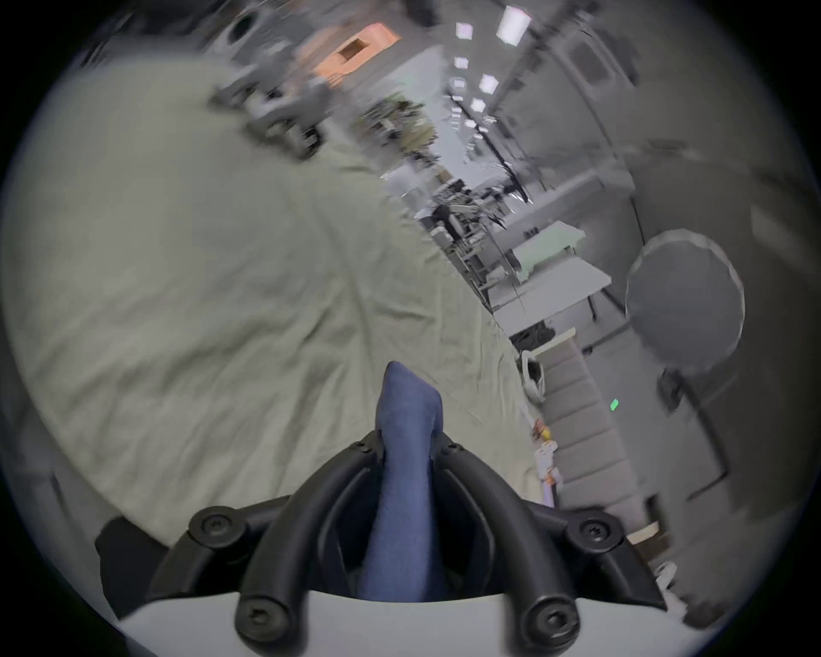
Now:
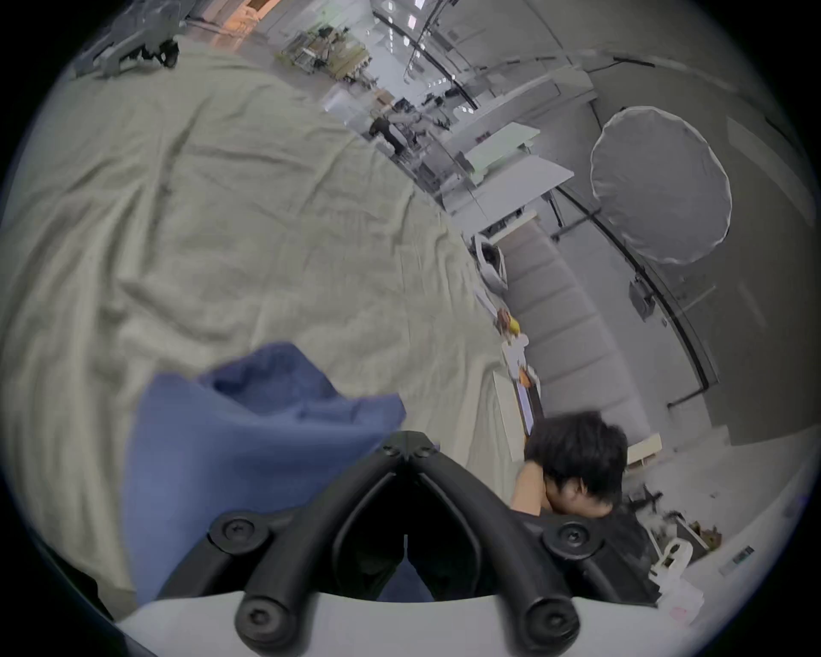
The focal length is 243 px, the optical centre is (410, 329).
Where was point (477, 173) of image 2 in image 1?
[524, 271]
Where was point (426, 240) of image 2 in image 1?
[493, 368]
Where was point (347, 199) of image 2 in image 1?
[454, 346]
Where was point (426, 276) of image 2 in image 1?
[494, 404]
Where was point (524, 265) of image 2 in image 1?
[559, 380]
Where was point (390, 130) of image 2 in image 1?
[450, 219]
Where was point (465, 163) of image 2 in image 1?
[513, 260]
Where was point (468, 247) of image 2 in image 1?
[517, 364]
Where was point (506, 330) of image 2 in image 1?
[539, 439]
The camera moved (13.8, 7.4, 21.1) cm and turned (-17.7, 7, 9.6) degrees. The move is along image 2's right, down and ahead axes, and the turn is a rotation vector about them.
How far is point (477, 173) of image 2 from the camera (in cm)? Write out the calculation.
Same point in image 1: (524, 271)
Lens distortion: too large to triangulate
Depth by eye ≈ 317.4 cm
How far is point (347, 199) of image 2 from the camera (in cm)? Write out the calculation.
Same point in image 1: (454, 346)
Lens distortion: too large to triangulate
Depth by eye ≈ 38.0 cm
